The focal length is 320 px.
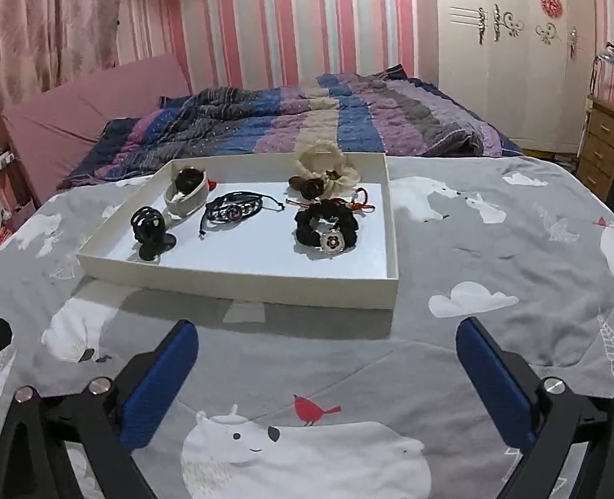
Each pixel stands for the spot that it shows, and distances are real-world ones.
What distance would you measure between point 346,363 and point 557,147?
304.7 centimetres

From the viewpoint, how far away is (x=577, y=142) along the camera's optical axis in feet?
6.480

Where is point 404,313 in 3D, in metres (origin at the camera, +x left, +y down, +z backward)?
(-0.076, 0.052, -0.238)

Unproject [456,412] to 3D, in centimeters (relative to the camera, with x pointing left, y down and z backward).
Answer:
(-9.4, 10.8, -16.7)

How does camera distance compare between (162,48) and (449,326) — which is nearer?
(449,326)

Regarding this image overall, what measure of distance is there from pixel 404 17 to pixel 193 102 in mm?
1953

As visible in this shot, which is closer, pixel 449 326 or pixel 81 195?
pixel 449 326

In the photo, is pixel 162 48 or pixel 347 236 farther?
pixel 162 48

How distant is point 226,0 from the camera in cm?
211.6

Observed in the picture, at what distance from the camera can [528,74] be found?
1746 millimetres

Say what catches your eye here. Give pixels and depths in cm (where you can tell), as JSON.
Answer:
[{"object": "black hair clip", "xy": [151, 232], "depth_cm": 31.3}, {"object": "striped quilt", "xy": [304, 122], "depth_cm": 136.3}, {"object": "white bangle", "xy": [187, 194]}, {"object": "shallow white tray", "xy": [243, 286], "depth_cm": 25.0}, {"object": "black cord bracelet", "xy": [233, 212]}, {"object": "charm", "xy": [330, 237], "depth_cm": 29.7}]

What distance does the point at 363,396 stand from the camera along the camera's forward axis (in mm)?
188

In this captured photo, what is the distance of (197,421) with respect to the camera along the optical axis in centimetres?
17.9

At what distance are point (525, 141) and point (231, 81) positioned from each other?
9.007ft

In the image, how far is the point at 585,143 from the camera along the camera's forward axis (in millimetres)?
1529

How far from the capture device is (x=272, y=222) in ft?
1.156

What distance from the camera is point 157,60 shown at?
216.0 centimetres

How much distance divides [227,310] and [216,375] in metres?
0.064
